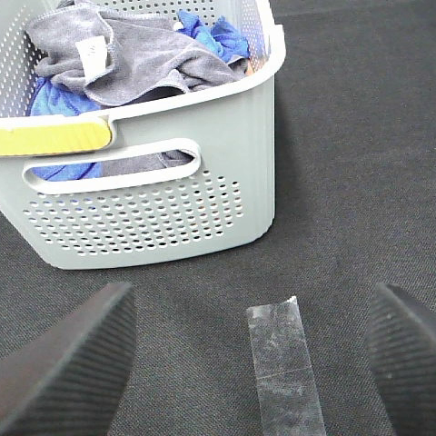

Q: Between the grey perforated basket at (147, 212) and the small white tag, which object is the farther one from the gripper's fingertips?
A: the small white tag
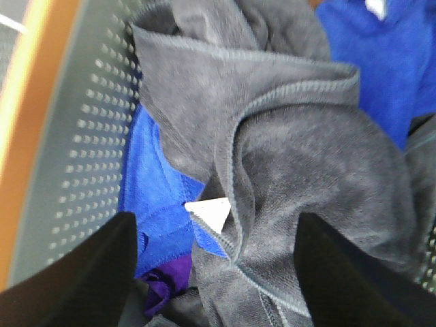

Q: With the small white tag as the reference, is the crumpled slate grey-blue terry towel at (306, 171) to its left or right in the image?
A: right
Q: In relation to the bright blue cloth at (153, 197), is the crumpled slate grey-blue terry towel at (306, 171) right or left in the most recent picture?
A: right
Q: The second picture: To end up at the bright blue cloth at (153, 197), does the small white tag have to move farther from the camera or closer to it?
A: farther
